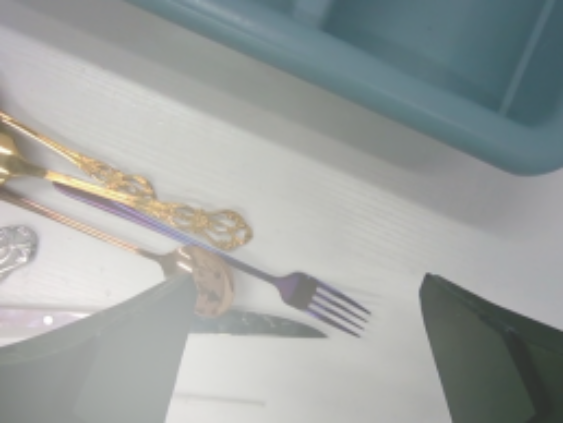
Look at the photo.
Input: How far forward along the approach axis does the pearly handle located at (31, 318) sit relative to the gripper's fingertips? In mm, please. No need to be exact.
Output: 31 mm
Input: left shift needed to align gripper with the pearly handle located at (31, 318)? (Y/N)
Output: Y
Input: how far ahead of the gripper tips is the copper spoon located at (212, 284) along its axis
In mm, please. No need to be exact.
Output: 37 mm
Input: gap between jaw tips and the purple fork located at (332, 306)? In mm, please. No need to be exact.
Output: 109 mm
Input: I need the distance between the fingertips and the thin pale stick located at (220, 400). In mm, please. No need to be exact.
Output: 151 mm
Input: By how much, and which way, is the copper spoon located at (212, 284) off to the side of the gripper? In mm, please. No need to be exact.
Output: Left: 54 mm
